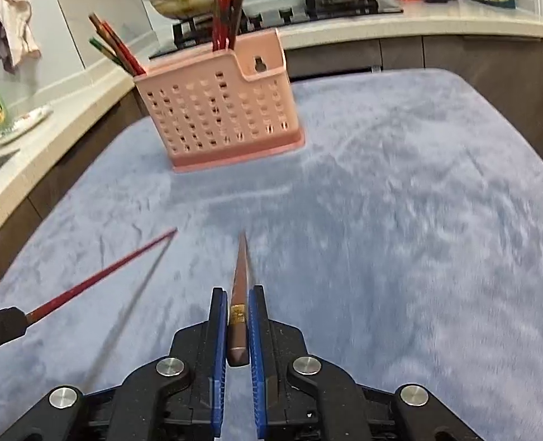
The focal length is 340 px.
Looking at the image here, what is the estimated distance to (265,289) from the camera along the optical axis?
277 mm

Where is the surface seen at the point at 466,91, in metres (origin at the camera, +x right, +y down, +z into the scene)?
(0.322, -0.206, 0.473)

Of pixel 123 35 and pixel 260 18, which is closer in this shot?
pixel 260 18

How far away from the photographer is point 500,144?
0.348 meters

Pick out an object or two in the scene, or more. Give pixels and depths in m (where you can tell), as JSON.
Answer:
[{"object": "blue plush cloth", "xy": [432, 256], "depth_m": 0.259}, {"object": "holder", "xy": [223, 113], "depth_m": 0.405}, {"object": "brown chopstick", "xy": [239, 272]}]

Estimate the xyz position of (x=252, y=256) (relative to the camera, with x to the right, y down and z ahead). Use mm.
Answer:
(-17, 32, 310)

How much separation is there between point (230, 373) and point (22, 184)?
0.494m

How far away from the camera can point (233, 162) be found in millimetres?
445

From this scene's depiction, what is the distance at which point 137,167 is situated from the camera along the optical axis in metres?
0.510

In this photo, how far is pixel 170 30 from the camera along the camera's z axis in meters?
1.290

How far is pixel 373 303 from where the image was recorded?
242 millimetres

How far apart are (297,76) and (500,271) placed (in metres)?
0.758

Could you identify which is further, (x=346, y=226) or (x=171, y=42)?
(x=171, y=42)

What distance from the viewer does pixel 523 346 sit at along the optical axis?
0.588ft

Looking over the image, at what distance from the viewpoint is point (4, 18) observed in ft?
2.137

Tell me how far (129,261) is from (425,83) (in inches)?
20.75

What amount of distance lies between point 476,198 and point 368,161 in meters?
0.132

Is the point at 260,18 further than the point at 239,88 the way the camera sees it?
Yes
